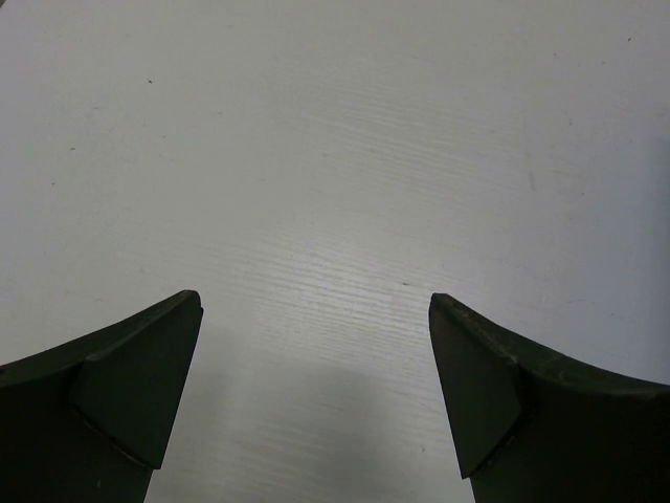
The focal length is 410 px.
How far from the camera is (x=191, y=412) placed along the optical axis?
0.202 meters

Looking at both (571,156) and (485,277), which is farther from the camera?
(571,156)

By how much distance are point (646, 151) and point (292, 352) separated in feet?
0.895

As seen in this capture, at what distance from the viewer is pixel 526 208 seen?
255 millimetres

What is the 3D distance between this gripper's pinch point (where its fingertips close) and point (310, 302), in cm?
7.6

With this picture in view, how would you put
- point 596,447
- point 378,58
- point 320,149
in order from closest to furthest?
1. point 596,447
2. point 320,149
3. point 378,58

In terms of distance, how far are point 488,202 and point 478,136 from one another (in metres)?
0.049

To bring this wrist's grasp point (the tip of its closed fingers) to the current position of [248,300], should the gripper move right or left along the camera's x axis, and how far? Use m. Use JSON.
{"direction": "left", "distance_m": 0.037}

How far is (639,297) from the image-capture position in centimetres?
24.1

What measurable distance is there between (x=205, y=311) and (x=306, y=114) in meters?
0.140

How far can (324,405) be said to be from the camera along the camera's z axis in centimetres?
20.8

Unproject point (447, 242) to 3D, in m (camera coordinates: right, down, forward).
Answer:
(0.071, -0.008, 0.243)

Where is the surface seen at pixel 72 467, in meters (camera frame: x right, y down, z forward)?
(-0.049, 0.041, 0.078)

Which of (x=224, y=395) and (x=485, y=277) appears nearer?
(x=224, y=395)

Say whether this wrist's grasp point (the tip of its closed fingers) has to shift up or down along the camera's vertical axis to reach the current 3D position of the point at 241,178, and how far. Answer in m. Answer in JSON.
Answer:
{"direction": "up", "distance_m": 0.063}

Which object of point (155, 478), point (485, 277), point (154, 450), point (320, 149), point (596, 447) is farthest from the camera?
point (320, 149)

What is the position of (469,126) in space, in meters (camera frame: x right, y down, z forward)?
(0.095, -0.086, 0.273)

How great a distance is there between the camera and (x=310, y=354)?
0.706 ft

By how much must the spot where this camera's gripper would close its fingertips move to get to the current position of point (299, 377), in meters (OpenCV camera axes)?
(-0.009, 0.046, 0.062)

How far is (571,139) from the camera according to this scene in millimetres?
276

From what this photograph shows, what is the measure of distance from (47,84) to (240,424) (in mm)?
243

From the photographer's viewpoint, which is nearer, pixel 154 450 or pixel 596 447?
pixel 596 447

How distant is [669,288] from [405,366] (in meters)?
0.171

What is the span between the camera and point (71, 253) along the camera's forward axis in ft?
0.735

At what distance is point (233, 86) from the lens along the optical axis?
0.885ft

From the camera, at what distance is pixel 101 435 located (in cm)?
8.7

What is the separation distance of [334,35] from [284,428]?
25.9 cm
